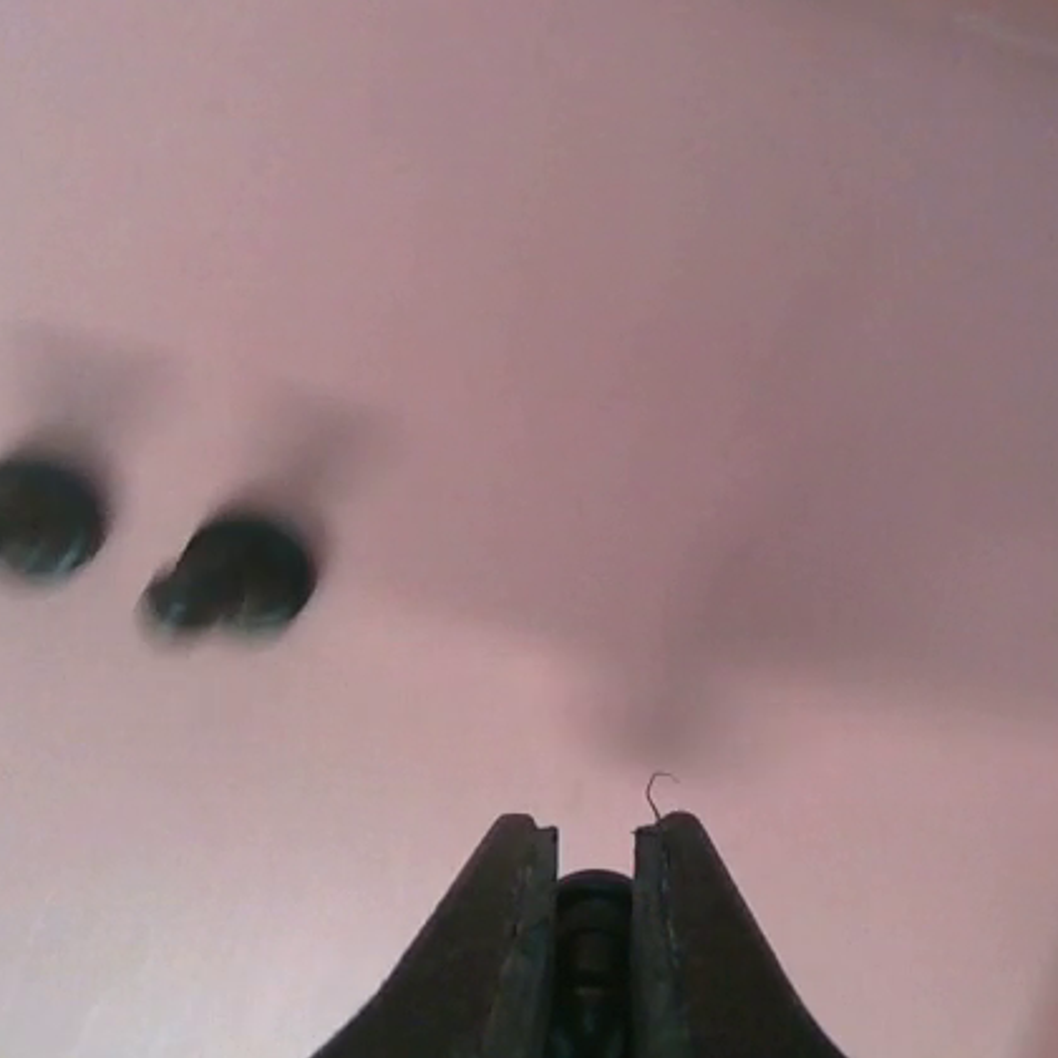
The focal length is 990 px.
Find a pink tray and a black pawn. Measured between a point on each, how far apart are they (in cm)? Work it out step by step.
Pink tray: pixel (809, 351), depth ≈ 11.5 cm
Black pawn: pixel (245, 573), depth ≈ 10.8 cm
Offset in the image plane ≈ 6.8 cm
Depth offset = 11.5 - 10.8 = 0.7 cm
Distance = √(offset in the image plane² + depth offset²) = √(6.8² + 0.7²) = 6.8 cm
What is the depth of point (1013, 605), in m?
0.12
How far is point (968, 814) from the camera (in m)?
0.12
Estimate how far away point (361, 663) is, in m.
0.12
